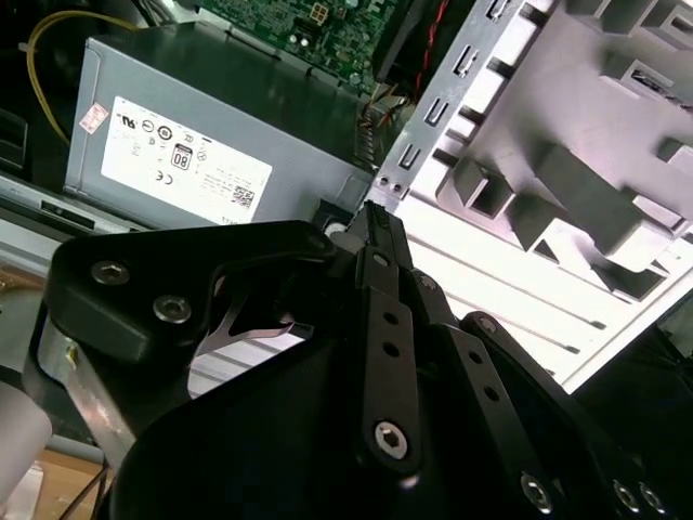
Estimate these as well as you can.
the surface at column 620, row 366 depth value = 1514 mm
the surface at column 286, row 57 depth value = 322 mm
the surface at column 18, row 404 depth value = 381 mm
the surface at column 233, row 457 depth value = 60 mm
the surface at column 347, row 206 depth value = 217 mm
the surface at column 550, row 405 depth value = 97 mm
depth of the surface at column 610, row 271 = 406 mm
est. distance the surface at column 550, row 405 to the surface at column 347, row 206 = 142 mm
